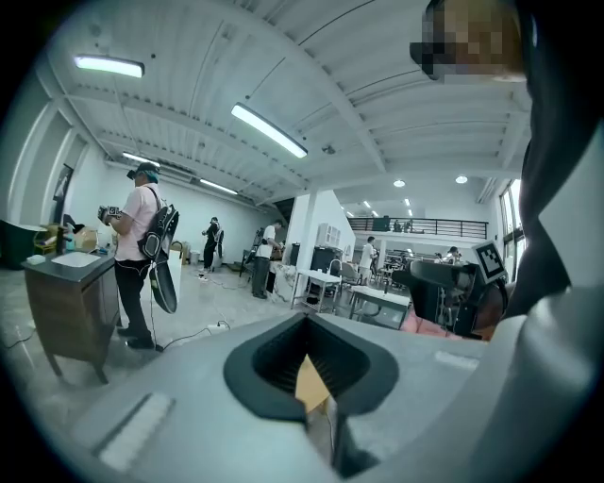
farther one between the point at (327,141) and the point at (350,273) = the point at (350,273)
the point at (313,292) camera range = 2.98 m
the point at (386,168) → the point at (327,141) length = 1.07 m
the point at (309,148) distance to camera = 2.19 m
